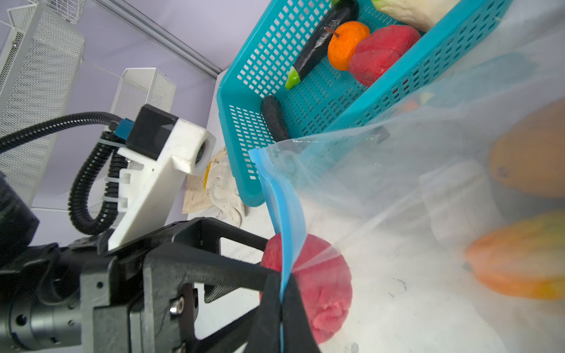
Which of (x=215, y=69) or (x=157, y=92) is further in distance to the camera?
(x=215, y=69)

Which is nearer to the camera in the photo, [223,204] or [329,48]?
[329,48]

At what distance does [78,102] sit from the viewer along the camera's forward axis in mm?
455

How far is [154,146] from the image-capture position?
0.417 feet

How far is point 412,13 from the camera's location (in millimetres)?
227

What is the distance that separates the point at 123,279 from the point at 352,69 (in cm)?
28.6

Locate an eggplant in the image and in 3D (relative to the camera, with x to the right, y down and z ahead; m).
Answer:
(324, 40), at (0.073, -0.197, 0.320)

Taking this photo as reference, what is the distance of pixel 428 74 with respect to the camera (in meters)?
0.189

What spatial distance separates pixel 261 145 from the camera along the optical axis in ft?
1.112

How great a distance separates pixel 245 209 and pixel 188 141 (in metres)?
0.296

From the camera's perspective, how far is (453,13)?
5.47 inches

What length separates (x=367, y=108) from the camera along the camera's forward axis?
176mm

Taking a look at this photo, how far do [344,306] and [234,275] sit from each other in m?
0.074

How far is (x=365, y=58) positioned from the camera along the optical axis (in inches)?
9.02

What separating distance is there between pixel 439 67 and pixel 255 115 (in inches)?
11.22

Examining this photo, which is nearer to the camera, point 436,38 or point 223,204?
point 436,38

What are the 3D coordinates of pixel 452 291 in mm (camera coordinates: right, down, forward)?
(159, 104, 181)

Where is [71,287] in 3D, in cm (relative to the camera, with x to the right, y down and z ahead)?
(-12.1, 6.4, 11.6)
